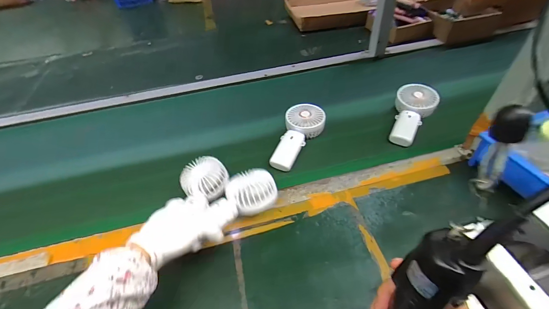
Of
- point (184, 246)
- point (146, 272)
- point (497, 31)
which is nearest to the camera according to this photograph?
point (146, 272)

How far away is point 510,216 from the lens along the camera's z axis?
0.462 ft

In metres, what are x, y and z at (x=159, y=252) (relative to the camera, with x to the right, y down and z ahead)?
(-0.145, 0.124, 0.343)

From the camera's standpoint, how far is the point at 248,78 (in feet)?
2.62

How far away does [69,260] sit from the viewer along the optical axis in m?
0.46

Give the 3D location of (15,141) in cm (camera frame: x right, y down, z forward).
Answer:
(-64.3, -3.3, 67.7)

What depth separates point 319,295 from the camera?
40.0cm

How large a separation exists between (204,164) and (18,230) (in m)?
0.52

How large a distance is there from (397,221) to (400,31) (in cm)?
65.5

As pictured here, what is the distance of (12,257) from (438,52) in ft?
3.45

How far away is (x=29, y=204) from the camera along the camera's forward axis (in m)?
0.67

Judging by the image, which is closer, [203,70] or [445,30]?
[445,30]

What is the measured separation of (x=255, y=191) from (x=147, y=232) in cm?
16.7

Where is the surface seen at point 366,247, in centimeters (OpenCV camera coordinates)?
(14.8, 14.9, 43.7)

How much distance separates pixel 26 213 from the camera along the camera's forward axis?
2.177ft

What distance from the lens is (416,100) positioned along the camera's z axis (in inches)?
24.20

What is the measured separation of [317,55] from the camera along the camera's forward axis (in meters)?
0.85

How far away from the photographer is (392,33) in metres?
0.86

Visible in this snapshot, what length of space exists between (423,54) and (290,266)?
68.7 centimetres

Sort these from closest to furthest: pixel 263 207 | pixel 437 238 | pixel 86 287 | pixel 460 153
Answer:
pixel 437 238, pixel 86 287, pixel 263 207, pixel 460 153

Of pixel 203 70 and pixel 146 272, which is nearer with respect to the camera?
pixel 146 272

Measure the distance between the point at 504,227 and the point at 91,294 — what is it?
36.5 centimetres
